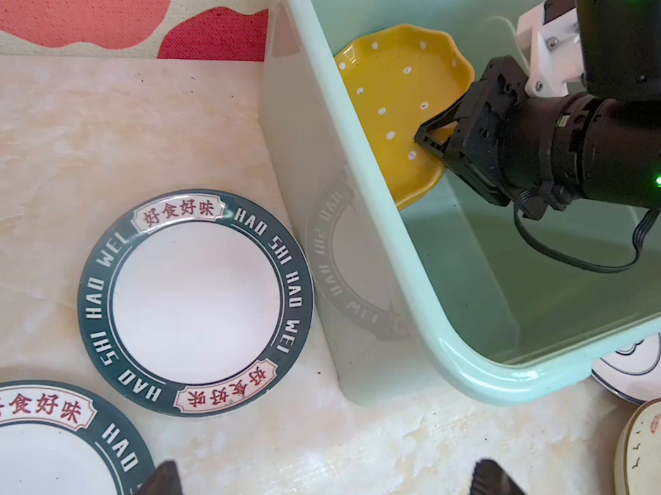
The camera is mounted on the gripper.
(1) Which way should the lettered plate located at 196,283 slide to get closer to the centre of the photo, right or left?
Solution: right
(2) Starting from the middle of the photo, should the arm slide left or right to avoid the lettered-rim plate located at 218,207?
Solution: right
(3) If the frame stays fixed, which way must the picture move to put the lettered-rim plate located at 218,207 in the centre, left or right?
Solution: right
